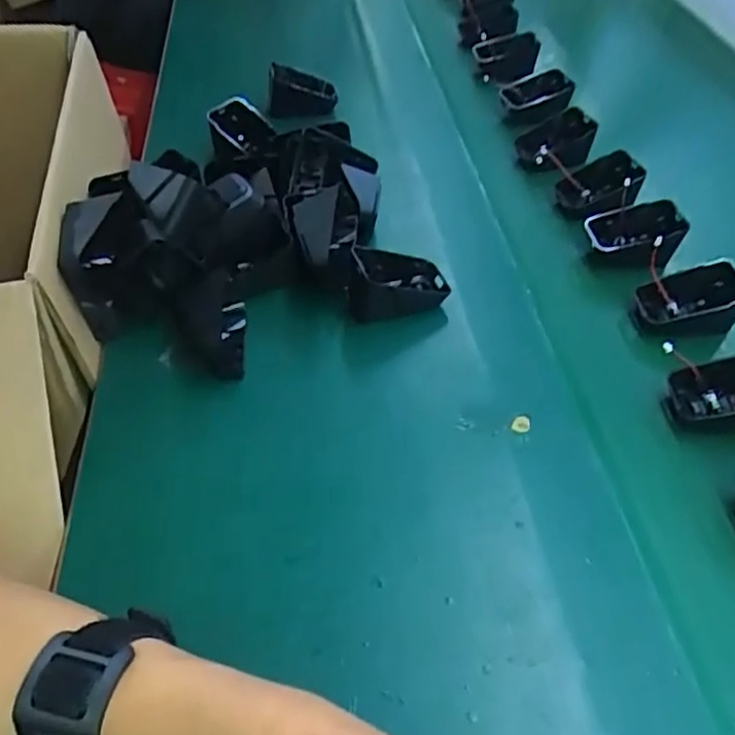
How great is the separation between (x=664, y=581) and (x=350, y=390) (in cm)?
20.6

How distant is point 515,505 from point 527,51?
0.536 m

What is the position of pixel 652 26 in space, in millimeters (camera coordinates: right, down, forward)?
(496, -595, 1187)

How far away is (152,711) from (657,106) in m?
1.413

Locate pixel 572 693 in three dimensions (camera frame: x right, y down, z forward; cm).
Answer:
(9.2, 14.6, 30.6)

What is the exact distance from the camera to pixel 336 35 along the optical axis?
89.2 cm

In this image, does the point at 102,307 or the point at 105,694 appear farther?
the point at 102,307

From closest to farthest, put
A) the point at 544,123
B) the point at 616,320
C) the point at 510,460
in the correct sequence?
the point at 510,460
the point at 616,320
the point at 544,123

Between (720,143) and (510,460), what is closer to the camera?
(510,460)

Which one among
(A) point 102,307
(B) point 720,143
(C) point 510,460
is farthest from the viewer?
(B) point 720,143

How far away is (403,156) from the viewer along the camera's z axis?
23.74 inches

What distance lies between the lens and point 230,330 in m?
0.453

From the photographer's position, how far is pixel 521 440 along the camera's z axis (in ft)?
1.319

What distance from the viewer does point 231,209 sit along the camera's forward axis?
473mm

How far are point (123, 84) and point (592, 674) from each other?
1.457 metres

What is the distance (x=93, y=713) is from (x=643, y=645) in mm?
242

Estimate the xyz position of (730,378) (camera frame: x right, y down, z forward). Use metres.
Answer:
(0.227, 0.007, 0.426)

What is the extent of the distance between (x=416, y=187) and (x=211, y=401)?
261 millimetres

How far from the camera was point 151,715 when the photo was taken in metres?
0.238

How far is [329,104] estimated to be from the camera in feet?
2.158

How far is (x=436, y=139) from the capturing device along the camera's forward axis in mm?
625

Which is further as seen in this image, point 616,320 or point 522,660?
point 616,320

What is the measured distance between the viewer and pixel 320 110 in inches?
26.05
